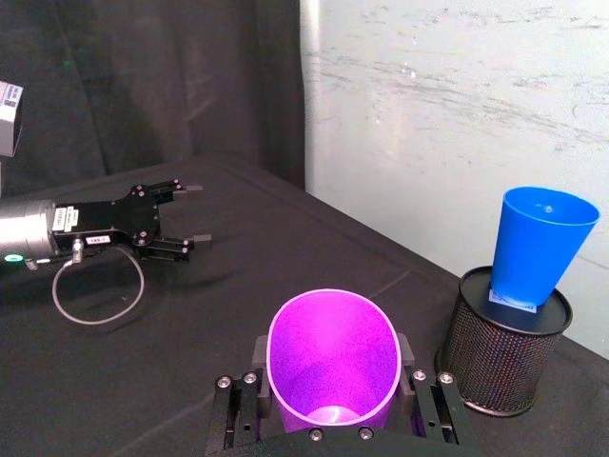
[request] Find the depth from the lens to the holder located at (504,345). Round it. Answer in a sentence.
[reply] Along the camera's viewing axis, the holder located at (504,345) is 11 inches out.
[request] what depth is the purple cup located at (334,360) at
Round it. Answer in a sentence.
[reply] The purple cup located at (334,360) has a depth from the camera of 7 inches.
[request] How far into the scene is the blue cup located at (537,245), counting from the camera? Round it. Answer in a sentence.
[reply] The distance between the lens and the blue cup located at (537,245) is 10 inches.
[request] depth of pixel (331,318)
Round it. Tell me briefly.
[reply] Pixel (331,318) appears at a camera distance of 6 inches.
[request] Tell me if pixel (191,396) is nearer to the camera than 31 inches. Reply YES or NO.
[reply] YES
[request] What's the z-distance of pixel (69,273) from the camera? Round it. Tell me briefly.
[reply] Pixel (69,273) appears at a camera distance of 19 inches.
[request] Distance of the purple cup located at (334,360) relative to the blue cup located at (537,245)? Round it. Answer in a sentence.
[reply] The straight-line distance between the blue cup located at (537,245) and the purple cup located at (334,360) is 7 inches.
